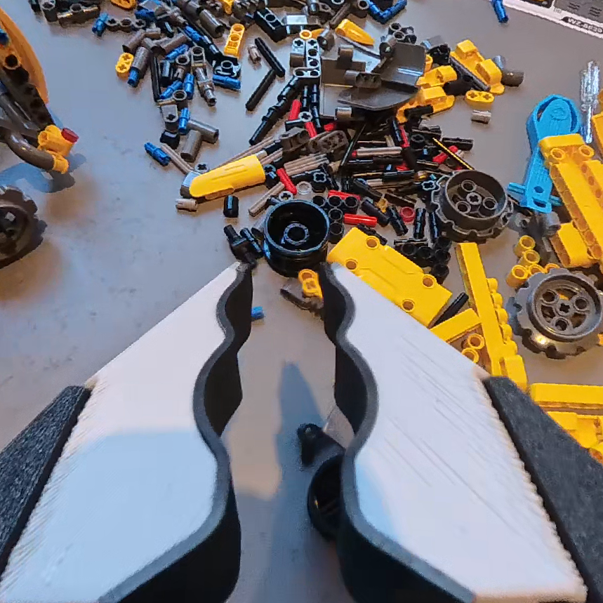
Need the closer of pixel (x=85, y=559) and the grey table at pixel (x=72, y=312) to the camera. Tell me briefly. I'd say pixel (x=85, y=559).
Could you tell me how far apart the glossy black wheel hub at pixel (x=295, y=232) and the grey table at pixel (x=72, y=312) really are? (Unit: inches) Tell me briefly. About 4.2 inches.
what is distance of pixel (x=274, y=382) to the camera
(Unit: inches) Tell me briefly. Pixel (x=274, y=382) sits about 9.5 inches away.
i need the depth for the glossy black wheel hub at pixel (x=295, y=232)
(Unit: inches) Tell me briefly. The depth is 10.4 inches.
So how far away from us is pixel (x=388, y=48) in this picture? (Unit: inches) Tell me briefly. 12.4 inches, roughly.
